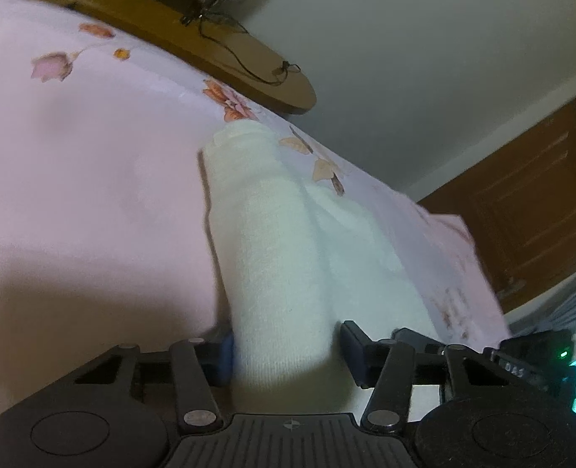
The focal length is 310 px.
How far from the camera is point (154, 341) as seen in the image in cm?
10.9

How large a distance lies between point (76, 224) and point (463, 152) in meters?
1.979

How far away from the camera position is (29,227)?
0.293 feet

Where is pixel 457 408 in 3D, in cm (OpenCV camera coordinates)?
(3.9, 4.0, 5.7)

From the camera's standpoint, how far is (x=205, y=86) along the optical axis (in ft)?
0.847

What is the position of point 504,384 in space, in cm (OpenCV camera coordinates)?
(6.2, 4.2, 6.7)

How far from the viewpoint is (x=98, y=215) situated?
0.386 ft

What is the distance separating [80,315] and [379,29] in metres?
1.199

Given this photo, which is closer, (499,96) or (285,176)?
(285,176)

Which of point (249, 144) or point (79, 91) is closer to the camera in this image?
point (79, 91)

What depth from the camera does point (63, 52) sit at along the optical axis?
0.463ft

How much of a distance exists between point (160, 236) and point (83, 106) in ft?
0.302

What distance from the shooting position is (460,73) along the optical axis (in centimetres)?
114.4

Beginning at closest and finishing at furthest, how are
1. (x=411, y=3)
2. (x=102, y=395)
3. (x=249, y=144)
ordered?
(x=102, y=395)
(x=249, y=144)
(x=411, y=3)

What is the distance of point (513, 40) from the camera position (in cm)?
96.7

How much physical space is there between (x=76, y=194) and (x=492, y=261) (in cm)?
188.5

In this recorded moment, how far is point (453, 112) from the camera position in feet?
4.459

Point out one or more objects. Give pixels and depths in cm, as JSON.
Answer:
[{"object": "flowered pink bedsheet", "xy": [83, 180], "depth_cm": 12.0}, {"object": "wooden shelf", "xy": [253, 65], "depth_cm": 67.4}]
